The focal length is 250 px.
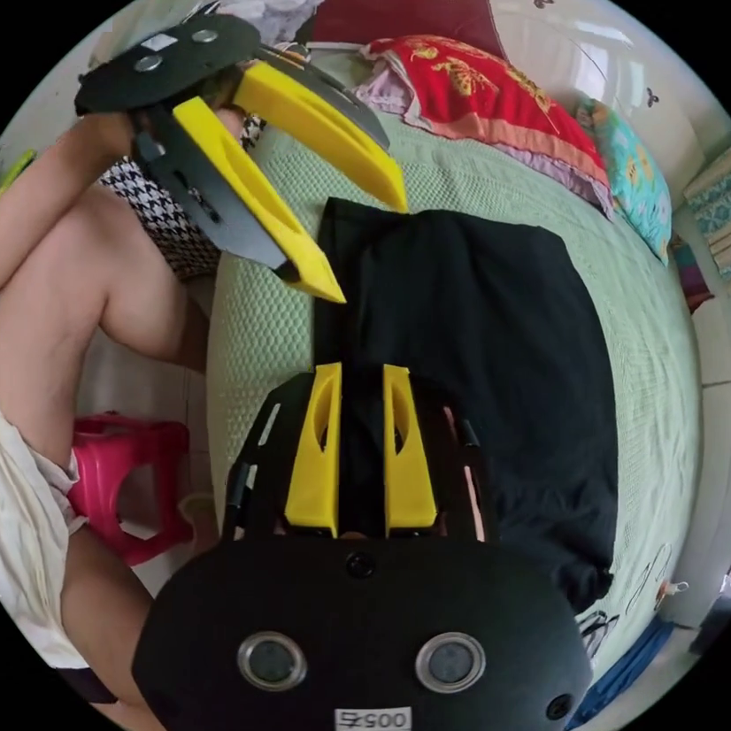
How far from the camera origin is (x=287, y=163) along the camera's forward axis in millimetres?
199

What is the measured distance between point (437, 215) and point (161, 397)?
70.6 centimetres

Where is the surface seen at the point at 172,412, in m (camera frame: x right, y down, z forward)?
(-0.494, 0.115, 0.510)

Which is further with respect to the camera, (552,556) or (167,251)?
(167,251)

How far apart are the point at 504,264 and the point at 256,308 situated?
0.696 feet

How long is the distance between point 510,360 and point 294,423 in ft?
0.552

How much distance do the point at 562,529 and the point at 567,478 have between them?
0.053 m

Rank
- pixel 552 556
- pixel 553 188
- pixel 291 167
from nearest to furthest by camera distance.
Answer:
pixel 552 556 → pixel 291 167 → pixel 553 188

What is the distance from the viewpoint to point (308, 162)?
0.660ft

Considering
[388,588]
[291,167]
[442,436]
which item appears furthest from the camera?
[291,167]

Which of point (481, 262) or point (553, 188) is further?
point (553, 188)

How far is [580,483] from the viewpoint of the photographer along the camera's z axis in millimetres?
166

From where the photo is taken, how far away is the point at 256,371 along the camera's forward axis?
0.536 feet

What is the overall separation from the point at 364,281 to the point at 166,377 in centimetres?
63.4

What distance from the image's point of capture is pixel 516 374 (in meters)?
0.173

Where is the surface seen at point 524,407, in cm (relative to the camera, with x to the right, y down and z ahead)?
(12.5, 3.2, 16.8)

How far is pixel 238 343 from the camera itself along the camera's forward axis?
171 mm

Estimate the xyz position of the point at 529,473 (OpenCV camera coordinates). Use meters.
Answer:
(0.133, 0.085, 0.161)

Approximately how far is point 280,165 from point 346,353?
213mm

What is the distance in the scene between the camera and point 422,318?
17.4cm

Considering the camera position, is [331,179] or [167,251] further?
[167,251]

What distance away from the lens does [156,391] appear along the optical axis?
50.9cm

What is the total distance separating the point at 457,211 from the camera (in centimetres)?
21.0
